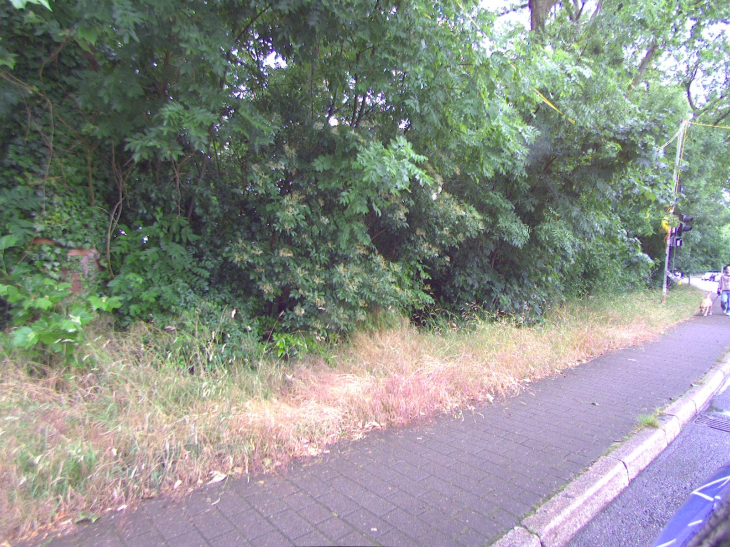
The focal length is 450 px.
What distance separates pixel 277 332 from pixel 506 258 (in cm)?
706

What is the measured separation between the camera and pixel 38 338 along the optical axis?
2.89 metres

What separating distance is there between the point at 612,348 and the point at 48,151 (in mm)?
8168

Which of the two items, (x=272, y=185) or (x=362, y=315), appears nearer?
(x=272, y=185)

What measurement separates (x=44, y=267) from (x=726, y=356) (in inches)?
365

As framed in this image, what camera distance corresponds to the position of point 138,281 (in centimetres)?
422

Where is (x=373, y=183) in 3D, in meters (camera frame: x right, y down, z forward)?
(0.07, -0.71, 3.70)

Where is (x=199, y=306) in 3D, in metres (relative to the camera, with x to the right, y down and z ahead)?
(-1.60, 0.30, 4.31)

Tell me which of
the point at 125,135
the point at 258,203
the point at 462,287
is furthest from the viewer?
the point at 462,287

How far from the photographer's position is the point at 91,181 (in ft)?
13.0

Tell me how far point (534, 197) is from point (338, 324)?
464 centimetres

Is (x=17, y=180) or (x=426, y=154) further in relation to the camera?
(x=17, y=180)

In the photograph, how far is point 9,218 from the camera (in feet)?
11.3

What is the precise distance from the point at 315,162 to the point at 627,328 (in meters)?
7.95

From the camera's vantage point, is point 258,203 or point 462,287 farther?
point 462,287

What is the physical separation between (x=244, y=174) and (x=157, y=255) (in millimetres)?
1113

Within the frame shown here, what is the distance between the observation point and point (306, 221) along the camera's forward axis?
4971mm

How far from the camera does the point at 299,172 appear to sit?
4573mm

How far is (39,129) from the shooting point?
3.71 metres

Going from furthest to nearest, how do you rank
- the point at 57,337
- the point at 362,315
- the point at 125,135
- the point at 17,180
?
the point at 362,315 > the point at 125,135 > the point at 17,180 > the point at 57,337

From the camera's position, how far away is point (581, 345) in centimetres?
748

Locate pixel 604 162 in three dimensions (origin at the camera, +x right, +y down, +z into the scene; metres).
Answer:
(3.77, -1.69, 7.30)

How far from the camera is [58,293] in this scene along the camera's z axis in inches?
146
